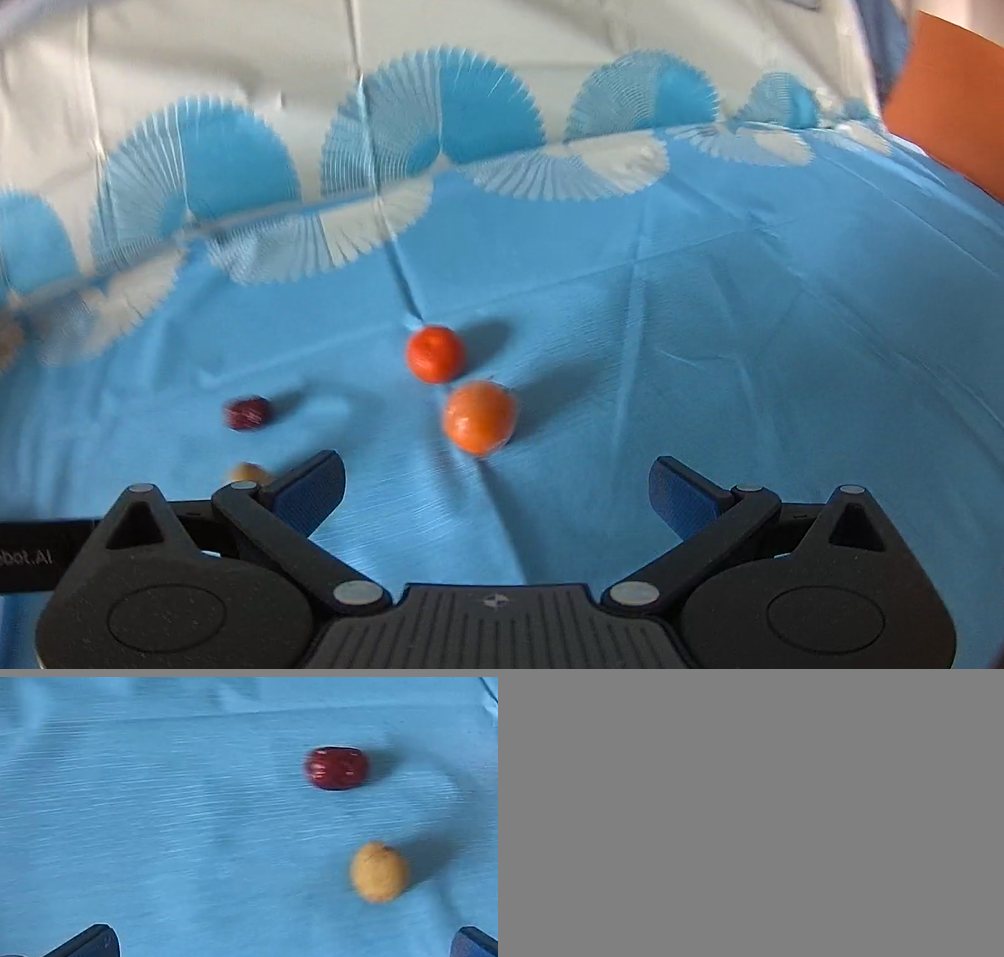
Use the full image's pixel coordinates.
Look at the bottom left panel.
Prompt: What size is the dark red date at pixel (x=335, y=767) along its longest edge? A rough figure will do. Tell me briefly.
Response: around 0.03 m

Prompt: Is the width of the dark red date at pixel (x=335, y=767) above 0.04 m? Write 1 for yes and 0 for no.
Response: 0

Prompt: Find the distance between the dark red date at pixel (x=335, y=767) and the tan round fruit at pixel (x=378, y=872). A rough figure will do. Tell me briefly.
Response: Estimated: 0.06 m.

Prompt: Tell me the width of the tan round fruit at pixel (x=378, y=872) in the real world. A rough figure will do. Answer in a sentence.
Response: It's about 0.03 m across.

